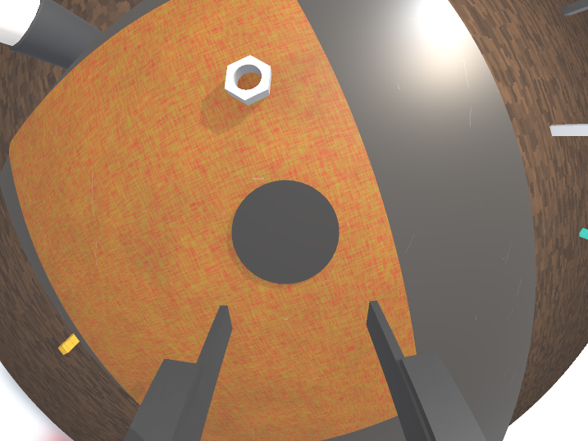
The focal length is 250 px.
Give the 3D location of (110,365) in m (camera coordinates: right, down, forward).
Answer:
(-0.251, 0.199, 0.231)

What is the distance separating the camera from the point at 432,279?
0.712 feet

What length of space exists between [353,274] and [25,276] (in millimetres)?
2016

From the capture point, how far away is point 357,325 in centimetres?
22.3

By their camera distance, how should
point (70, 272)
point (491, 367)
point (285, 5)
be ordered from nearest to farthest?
point (285, 5)
point (70, 272)
point (491, 367)

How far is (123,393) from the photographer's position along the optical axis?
113.5cm

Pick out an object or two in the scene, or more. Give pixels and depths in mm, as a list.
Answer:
- coaster [285,232]: 196 mm
- nut [244,69]: 162 mm

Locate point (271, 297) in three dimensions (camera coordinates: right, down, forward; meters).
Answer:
(-0.020, 0.069, 0.212)

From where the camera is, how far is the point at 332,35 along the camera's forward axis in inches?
6.52

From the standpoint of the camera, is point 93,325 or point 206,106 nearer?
point 206,106

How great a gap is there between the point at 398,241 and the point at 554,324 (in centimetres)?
274.4

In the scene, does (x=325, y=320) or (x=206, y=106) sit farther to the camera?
(x=325, y=320)

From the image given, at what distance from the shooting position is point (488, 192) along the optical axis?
200mm

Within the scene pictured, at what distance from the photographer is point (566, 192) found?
956 millimetres

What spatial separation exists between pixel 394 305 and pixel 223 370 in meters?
0.195

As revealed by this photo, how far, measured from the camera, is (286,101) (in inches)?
6.98

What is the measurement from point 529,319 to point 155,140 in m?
0.554

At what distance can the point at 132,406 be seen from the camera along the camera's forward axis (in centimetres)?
116.9
